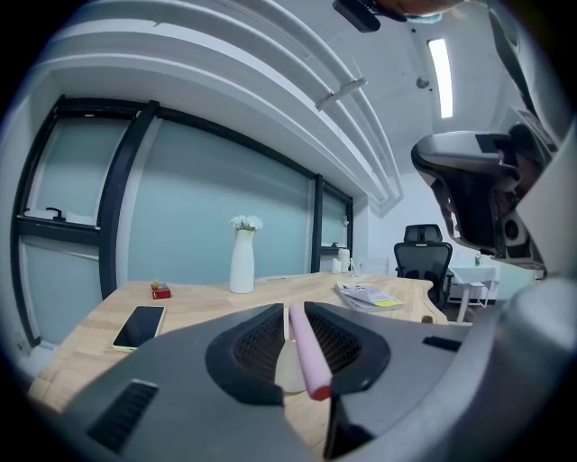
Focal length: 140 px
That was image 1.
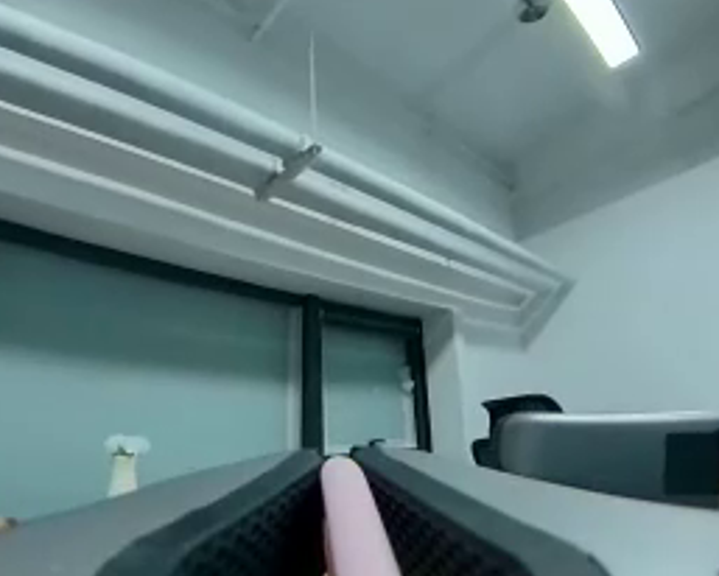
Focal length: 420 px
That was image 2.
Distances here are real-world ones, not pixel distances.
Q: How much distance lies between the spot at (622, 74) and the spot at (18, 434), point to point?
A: ~4014 mm.
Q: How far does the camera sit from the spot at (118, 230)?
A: ~1413 mm.
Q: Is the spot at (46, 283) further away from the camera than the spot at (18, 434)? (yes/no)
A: Yes.
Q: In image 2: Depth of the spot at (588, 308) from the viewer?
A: ~2836 mm.
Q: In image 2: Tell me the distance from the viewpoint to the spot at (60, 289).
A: ~1430 mm.
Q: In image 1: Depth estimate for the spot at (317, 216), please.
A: ~1403 mm.
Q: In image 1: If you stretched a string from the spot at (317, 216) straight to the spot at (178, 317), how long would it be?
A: ~1347 mm.
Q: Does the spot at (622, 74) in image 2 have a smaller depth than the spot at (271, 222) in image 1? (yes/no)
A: No.
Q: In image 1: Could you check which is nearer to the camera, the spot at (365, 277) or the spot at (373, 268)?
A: The spot at (365, 277).
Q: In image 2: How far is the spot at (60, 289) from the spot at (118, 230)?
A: ~359 mm.
